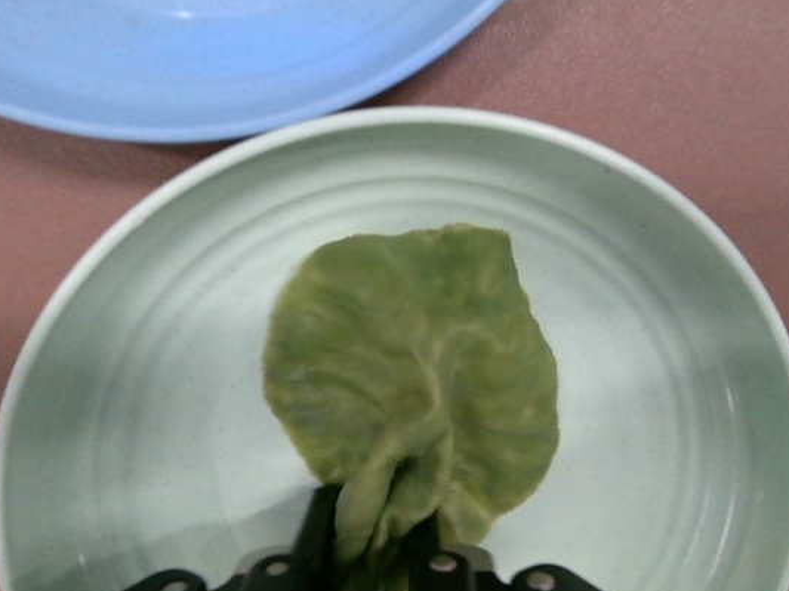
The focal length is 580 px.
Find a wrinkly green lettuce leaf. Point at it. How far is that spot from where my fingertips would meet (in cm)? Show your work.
Where the fingertips would meet: pixel (374, 516), depth ≈ 16.4 cm
Wrinkly green lettuce leaf: pixel (410, 368), depth ≈ 14.0 cm
Ahead = object depth - fingertip depth = 14.0 - 16.4 = -2.4 cm
Right of the fingertips ≈ 1.0 cm
Down from the fingertips ≈ -4.5 cm
Straight-line distance = sqrt(ahead^2 + right^2 + down^2) = sqrt((-2.4)^2 + 1.0^2 + (-4.5)^2) = 5.2 cm
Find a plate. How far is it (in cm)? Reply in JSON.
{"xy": [144, 459], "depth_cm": 14.9}
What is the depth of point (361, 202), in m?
0.14
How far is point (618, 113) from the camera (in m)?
0.15
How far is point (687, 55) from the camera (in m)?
0.14
